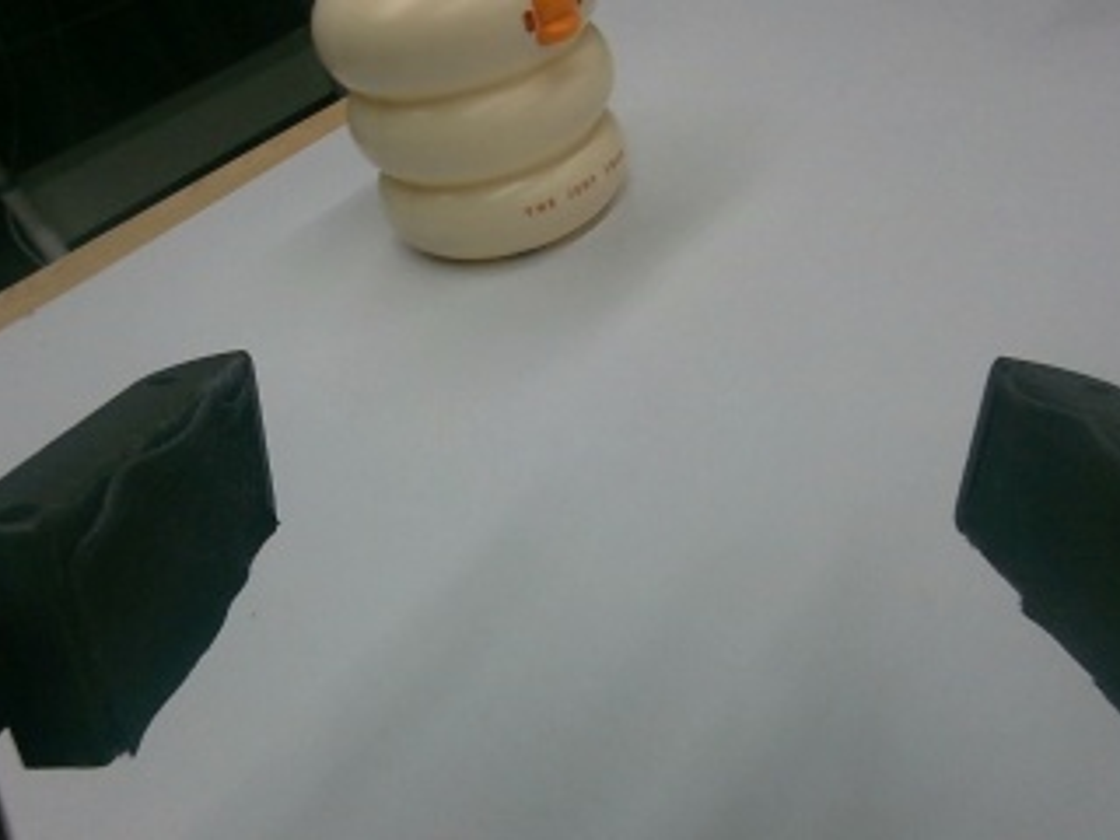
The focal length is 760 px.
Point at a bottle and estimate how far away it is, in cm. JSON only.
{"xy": [474, 78], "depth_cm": 24.5}
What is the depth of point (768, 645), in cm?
16.3
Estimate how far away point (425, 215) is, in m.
0.284
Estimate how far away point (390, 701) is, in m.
0.171
